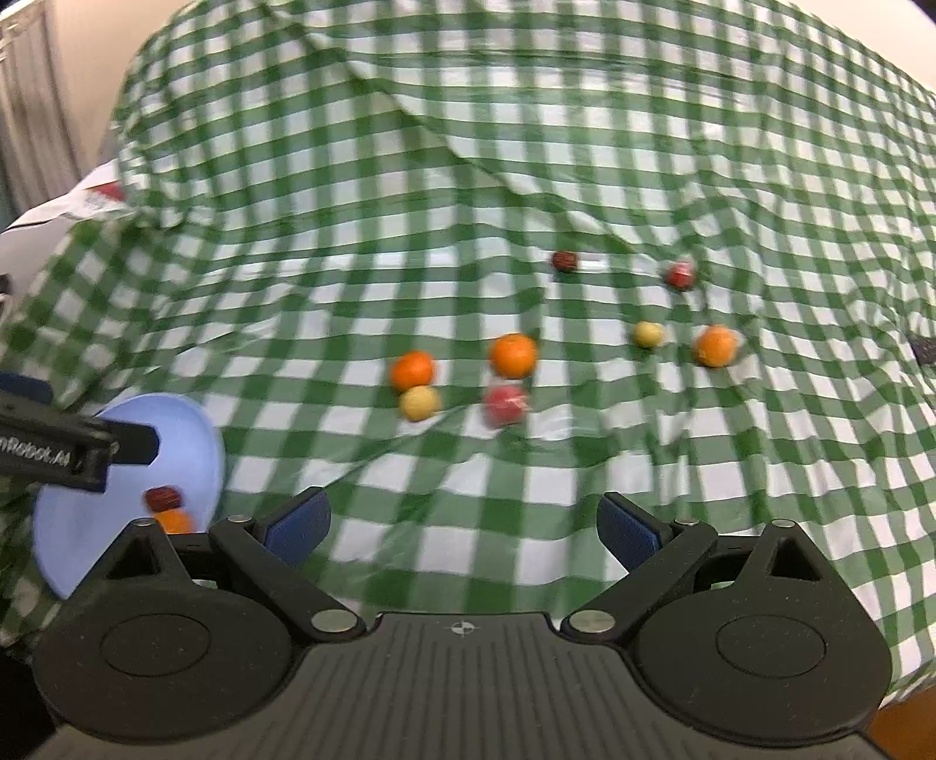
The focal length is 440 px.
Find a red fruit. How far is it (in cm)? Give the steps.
Location: (505, 405)
Endpoints: (484, 408), (525, 400)
Size in pixels = √((525 - 484)² + (408 - 400)²) = 42 px
True size ≈ 3.0 cm
Depth = focal length × true size / size in pixels = 440 × 3.0 / 42 = 31.4 cm
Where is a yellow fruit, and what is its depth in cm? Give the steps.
Location: (420, 402)
Endpoints: (400, 411), (439, 395)
Size in pixels = √((439 - 400)² + (411 - 395)²) = 42 px
True size ≈ 3.2 cm
Depth = focal length × true size / size in pixels = 440 × 3.2 / 42 = 33.5 cm
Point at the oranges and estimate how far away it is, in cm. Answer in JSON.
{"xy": [413, 370], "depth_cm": 33.5}
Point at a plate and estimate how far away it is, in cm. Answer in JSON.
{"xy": [193, 427], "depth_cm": 30.2}
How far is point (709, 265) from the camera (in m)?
0.416
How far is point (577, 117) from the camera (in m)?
0.473
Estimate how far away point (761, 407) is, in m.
0.310
